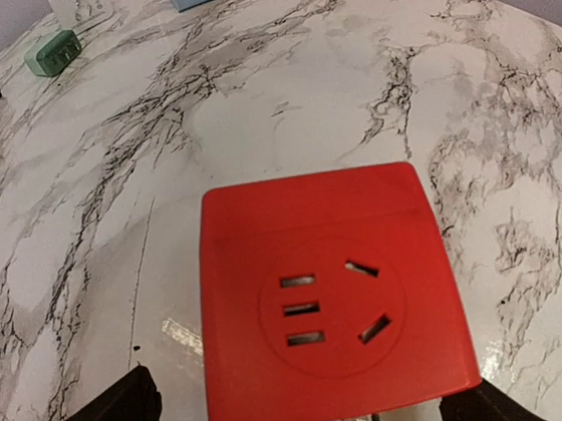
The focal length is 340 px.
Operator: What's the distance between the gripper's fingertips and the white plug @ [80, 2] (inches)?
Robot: The fingertips are 14.5 inches from the white plug @ [80, 2].
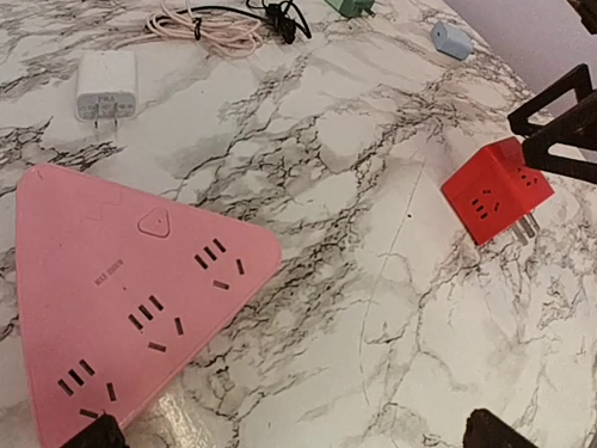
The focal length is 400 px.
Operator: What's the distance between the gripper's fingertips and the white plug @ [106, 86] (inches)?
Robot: The fingertips are 8.9 inches from the white plug @ [106, 86].
